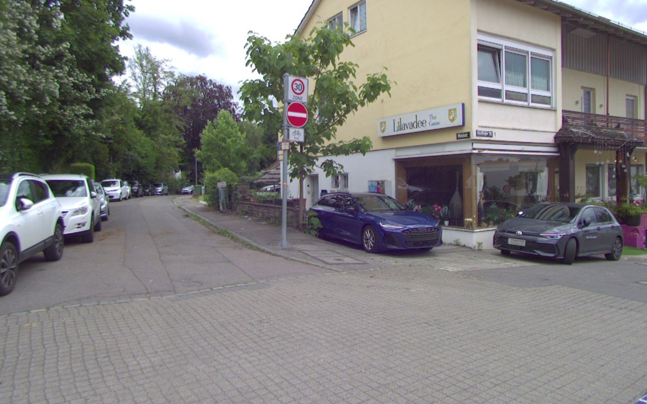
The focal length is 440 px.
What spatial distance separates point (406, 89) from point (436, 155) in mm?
2414

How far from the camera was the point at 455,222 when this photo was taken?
529 inches

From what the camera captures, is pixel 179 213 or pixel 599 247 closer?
pixel 599 247

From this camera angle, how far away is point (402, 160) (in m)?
14.8

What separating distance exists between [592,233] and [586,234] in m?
0.36

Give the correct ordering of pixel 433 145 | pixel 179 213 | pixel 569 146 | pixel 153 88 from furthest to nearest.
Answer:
pixel 153 88 > pixel 179 213 > pixel 569 146 > pixel 433 145

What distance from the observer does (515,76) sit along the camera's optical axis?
13.5m

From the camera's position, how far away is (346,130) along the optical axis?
17.0 meters

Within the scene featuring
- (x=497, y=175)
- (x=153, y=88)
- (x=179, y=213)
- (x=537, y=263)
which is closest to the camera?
(x=537, y=263)

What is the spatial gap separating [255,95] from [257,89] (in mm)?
263

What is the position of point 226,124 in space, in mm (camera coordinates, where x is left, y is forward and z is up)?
(9971, 44318, 7705)

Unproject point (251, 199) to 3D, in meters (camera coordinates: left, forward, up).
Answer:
(2.94, 17.81, 0.11)

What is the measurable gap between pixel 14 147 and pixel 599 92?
2150 cm

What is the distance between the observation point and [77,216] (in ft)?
32.4

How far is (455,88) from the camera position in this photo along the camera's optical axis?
12.6 meters

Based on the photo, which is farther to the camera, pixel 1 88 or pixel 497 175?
pixel 497 175

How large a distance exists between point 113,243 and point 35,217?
3.51 meters

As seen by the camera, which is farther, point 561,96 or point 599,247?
point 561,96

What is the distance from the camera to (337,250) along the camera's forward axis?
10.2 meters

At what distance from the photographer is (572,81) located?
17.6 meters

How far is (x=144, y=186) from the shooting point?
49484 millimetres

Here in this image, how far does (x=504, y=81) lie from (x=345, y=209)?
604 centimetres

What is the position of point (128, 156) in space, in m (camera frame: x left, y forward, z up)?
(17.02, 37.27, 3.86)
